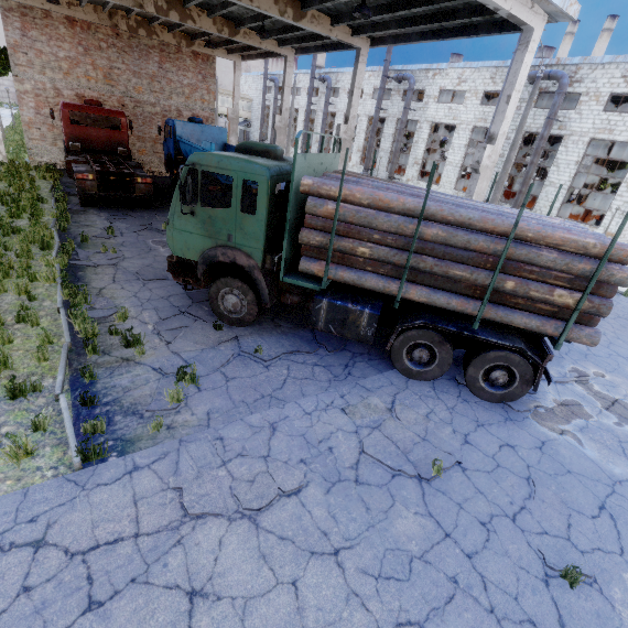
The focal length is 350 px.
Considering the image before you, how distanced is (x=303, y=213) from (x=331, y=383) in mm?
3574

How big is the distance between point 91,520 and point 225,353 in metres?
3.59

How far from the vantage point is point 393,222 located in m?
6.15

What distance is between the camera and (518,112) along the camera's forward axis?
1008 inches

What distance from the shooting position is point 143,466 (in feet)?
16.1

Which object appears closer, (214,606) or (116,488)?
(214,606)

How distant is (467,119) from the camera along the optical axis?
28.9m

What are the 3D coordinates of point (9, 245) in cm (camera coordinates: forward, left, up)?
(1017, 854, 194)

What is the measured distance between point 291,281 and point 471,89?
3071 cm

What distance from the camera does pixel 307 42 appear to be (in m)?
15.4

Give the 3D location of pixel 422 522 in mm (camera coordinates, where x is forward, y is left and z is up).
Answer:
(4730, -1465, -2804)

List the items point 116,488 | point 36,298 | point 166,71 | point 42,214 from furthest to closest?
point 166,71, point 42,214, point 36,298, point 116,488

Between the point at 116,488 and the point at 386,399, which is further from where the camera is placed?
the point at 386,399

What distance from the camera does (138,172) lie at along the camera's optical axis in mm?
16329

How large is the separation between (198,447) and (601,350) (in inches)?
451

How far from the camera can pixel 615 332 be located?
11741mm

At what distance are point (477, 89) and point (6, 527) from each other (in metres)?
35.6

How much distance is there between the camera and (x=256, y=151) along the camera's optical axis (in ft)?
24.8

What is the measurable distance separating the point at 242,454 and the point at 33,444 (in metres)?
2.82

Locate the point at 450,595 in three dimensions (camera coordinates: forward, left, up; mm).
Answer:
(4001, -1552, -3198)

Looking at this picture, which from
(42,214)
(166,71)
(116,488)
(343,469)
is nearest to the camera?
(116,488)

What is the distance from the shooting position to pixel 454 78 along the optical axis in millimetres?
29399

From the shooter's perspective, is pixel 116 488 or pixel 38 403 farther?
pixel 38 403
